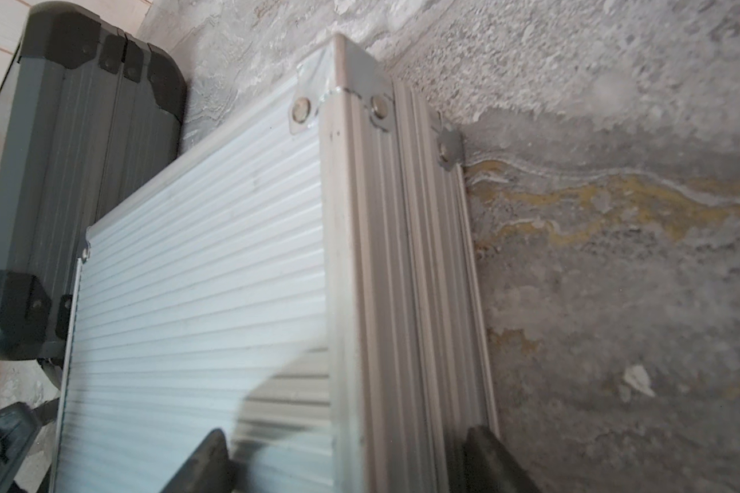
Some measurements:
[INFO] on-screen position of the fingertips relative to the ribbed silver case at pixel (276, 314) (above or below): Below
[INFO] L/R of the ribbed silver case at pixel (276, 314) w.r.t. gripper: Left
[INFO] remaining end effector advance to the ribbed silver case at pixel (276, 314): 0.02 metres
